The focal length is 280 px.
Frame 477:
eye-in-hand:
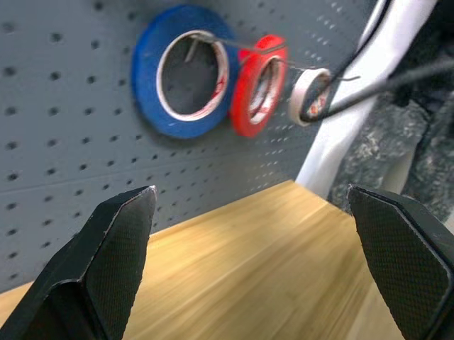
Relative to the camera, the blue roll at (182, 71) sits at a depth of 24.9 centimeters.
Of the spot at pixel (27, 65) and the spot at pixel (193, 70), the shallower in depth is the spot at pixel (27, 65).
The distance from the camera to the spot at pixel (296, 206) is 53.4 centimeters.
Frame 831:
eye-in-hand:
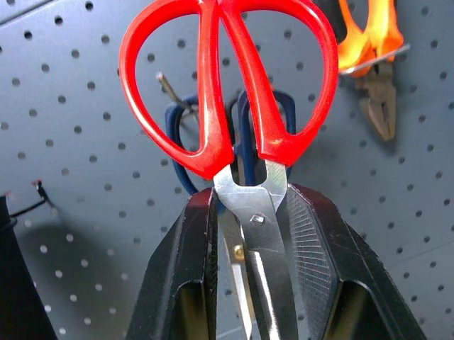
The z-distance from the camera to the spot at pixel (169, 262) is 6.8 centimeters.
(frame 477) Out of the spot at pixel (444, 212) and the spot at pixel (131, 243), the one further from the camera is the spot at pixel (444, 212).
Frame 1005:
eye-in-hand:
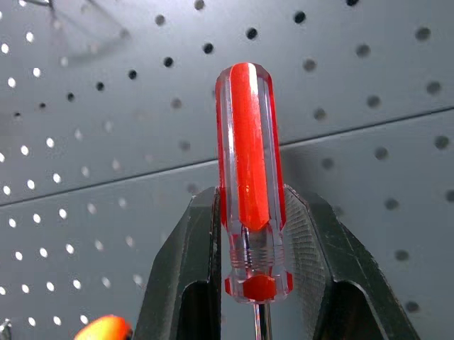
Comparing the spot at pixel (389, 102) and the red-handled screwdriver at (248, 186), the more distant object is the spot at pixel (389, 102).
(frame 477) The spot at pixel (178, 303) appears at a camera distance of 29.0 centimeters.
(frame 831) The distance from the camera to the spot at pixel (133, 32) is 10.5 centimeters.
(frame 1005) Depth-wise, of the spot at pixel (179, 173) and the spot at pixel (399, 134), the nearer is the spot at pixel (399, 134).
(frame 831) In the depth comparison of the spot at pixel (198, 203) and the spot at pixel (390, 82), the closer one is the spot at pixel (198, 203).
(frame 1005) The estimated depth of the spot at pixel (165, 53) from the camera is 19.5 centimeters.
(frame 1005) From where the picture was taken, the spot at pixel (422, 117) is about 14.9 centimeters away.
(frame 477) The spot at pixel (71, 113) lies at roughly 20.7 centimeters from the camera.
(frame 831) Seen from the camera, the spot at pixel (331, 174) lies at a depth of 23.4 centimeters.
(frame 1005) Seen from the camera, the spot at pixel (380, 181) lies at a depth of 15.6 centimeters.
